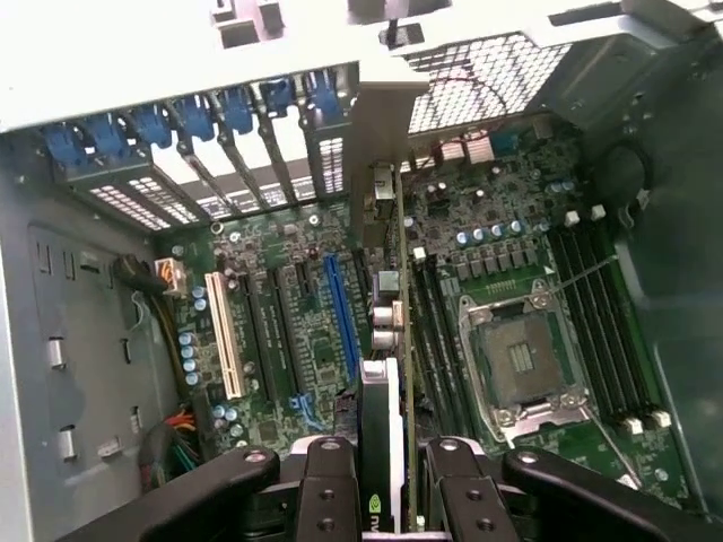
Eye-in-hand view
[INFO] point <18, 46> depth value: 0.350 m.
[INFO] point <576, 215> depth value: 0.317 m.
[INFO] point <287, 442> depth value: 0.300 m.
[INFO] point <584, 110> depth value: 0.275 m.
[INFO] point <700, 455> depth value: 0.287 m.
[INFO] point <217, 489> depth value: 0.086 m.
